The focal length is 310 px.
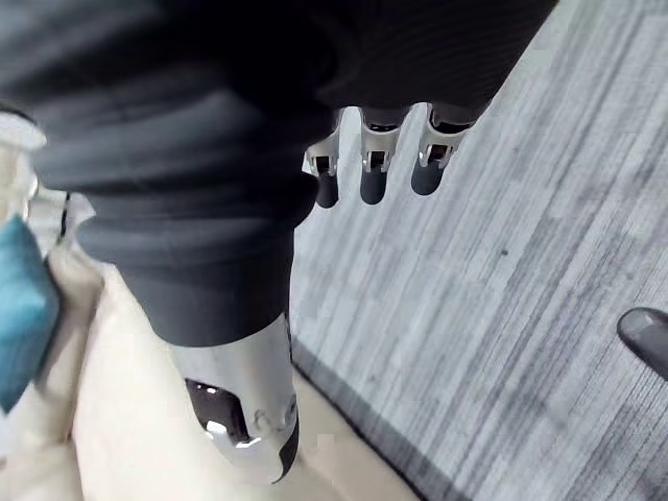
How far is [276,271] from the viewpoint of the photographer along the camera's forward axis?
0.064 meters

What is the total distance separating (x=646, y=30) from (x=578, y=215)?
0.964 feet

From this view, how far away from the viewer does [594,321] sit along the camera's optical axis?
17.96 inches

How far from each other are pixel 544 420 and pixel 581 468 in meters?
0.072

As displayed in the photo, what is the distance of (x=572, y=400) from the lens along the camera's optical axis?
0.461 m

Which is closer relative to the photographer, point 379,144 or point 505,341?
point 379,144

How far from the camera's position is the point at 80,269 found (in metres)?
0.955

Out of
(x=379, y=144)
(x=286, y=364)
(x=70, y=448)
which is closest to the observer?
(x=286, y=364)

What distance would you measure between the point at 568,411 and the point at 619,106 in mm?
463

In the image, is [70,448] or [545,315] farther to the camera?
[70,448]

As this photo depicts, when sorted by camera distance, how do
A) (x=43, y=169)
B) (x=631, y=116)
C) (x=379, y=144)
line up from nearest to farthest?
(x=43, y=169), (x=379, y=144), (x=631, y=116)

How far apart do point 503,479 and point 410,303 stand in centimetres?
32.3

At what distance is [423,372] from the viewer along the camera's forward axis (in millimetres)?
615

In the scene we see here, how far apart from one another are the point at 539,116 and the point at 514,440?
0.541 metres

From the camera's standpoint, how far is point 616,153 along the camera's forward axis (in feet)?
1.515

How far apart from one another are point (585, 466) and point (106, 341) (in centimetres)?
96.9

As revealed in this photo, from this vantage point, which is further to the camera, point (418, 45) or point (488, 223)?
point (488, 223)

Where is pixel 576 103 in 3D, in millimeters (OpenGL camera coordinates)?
(405, 256, -503)

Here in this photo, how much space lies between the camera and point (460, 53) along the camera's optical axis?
0.063 meters

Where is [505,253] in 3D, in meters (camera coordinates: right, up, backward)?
(0.311, 0.017, -0.543)

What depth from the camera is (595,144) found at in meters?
0.480

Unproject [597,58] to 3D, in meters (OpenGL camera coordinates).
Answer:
(0.434, 0.325, -0.491)

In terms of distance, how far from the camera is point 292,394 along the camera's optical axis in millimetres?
82
